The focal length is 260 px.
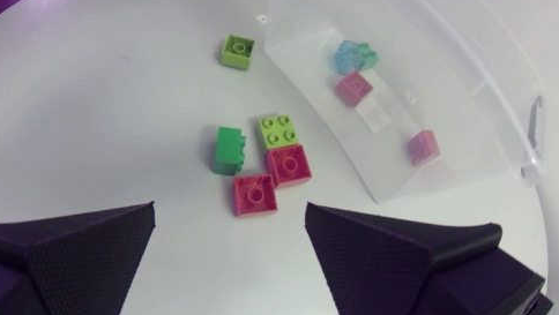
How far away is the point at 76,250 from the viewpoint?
0.047 metres

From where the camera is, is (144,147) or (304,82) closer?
(144,147)

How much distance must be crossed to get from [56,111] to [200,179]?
0.607ft

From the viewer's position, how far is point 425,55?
13.1cm

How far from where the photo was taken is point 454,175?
0.157m

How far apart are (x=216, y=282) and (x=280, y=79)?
8.64 inches

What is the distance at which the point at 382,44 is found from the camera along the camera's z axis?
0.156 metres

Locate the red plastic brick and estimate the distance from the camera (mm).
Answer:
[254,193], 215 mm

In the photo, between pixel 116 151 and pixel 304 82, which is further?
pixel 304 82

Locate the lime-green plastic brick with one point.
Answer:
(238, 50)

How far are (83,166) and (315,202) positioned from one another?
22.4 cm

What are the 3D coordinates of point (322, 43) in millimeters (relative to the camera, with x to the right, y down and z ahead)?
(40, -97, 210)

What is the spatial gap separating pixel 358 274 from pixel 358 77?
0.165m

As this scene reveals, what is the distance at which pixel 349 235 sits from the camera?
0.075 meters

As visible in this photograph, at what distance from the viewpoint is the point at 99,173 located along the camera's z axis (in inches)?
7.89

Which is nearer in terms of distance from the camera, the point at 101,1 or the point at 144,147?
the point at 144,147

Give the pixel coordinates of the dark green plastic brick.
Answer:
(229, 148)

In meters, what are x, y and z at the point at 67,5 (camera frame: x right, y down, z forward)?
(-0.330, -0.247, 0.265)

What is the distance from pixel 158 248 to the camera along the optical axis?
19.3cm

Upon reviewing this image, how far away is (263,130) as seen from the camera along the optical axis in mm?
237
